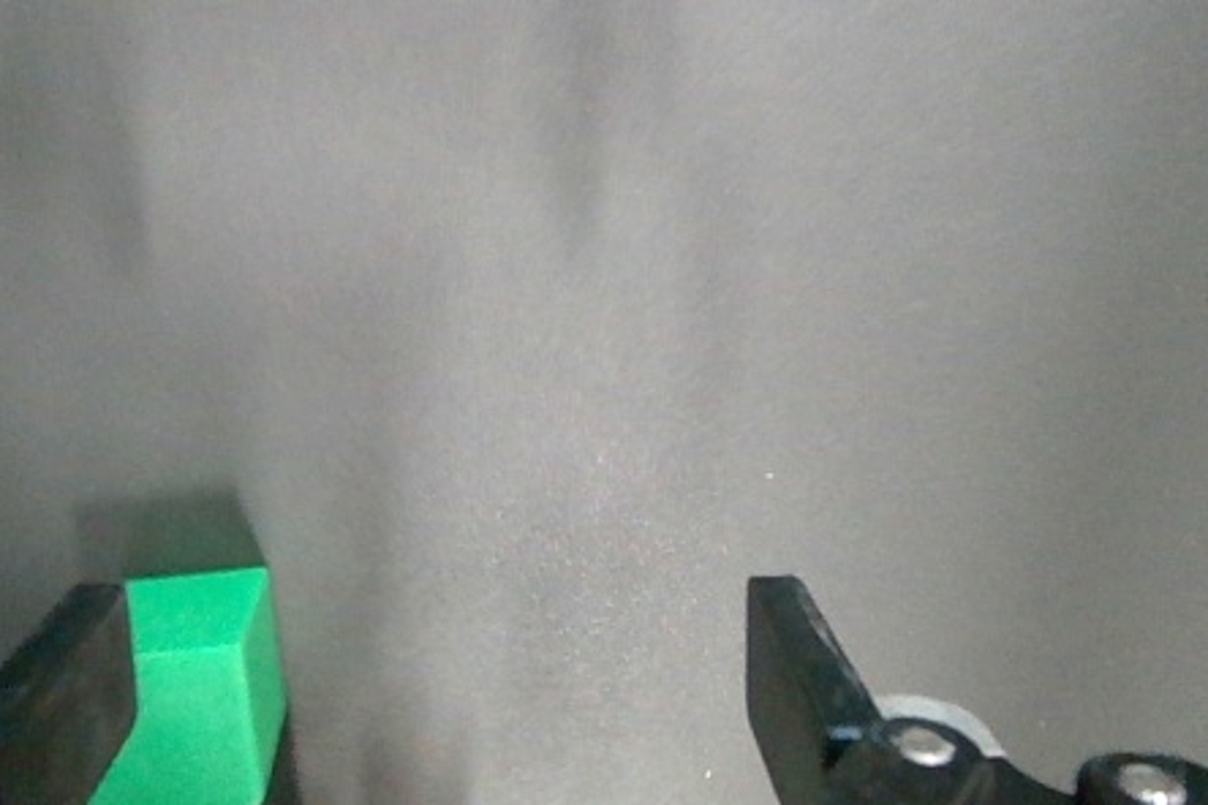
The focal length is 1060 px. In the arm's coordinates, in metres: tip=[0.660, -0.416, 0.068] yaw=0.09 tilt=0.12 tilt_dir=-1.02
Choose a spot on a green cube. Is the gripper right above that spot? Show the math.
Green cube: pixel (202, 749)
Where the gripper would land: (445, 471)
Offset right in the picture ≈ -0.049 m
Offset up in the picture ≈ -0.044 m
Picture right, in the arm's axes = (cos(yaw), sin(yaw)) = (cos(0.09), sin(0.09)) = (0.996, 0.090)
Picture up, in the arm's axes = (-sin(yaw), cos(yaw)) = (-0.090, 0.996)
Move = offset right × picture right + offset up × picture up = -0.049 × (0.996, 0.090) + (-0.044) × (-0.090, 0.996) = (-0.045, -0.048) m
Target = tip + move = (0.660, -0.416) + (-0.045, -0.048) = (0.615, -0.464) m
Distance to move = √((-0.045)² + (-0.048)²) = 0.066 m
Lined up (within 0.02 m)? 0.066 ≥ 0.02, so no
